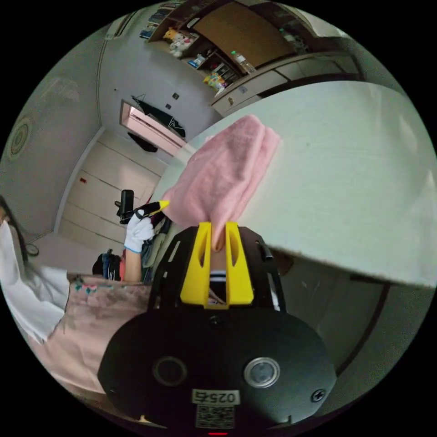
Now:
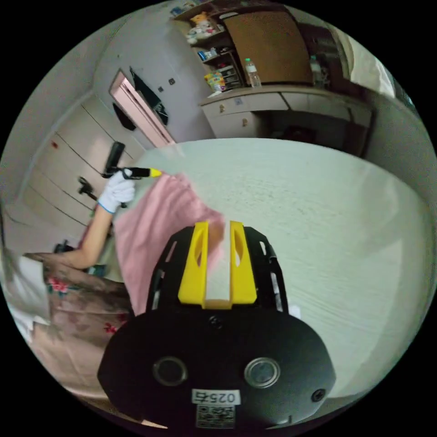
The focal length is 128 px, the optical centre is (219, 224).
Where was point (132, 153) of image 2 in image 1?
[158, 172]
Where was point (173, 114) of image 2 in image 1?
[187, 125]
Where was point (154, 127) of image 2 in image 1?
[173, 144]
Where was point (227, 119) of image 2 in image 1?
[239, 108]
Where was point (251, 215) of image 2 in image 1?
[292, 127]
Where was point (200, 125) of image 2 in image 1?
hidden
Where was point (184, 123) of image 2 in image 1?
[200, 130]
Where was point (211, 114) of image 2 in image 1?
[223, 110]
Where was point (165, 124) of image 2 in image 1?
[183, 136]
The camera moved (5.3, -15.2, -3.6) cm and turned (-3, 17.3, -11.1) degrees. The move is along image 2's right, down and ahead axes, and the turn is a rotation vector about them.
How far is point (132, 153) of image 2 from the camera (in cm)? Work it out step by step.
In image 1: (158, 172)
Lens distortion: too large to triangulate
Depth by eye: about 267.8 cm
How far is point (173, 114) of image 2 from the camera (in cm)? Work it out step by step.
In image 1: (187, 125)
Lens distortion: too large to triangulate
Depth by eye: about 157.4 cm
